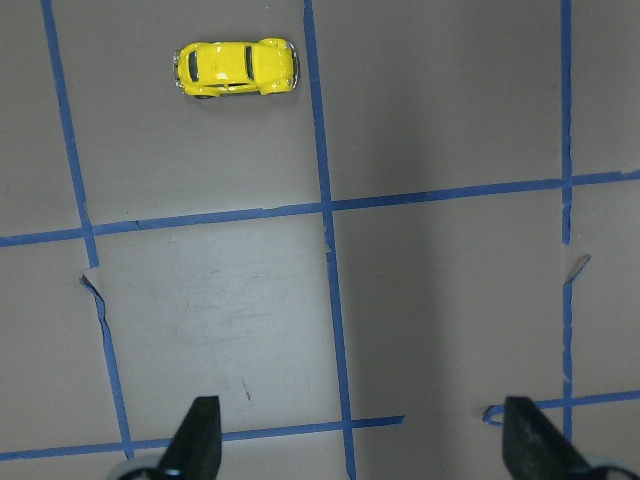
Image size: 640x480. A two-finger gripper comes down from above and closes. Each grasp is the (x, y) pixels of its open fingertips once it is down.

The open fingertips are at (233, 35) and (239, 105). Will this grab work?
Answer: Yes

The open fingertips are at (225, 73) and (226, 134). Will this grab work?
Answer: No

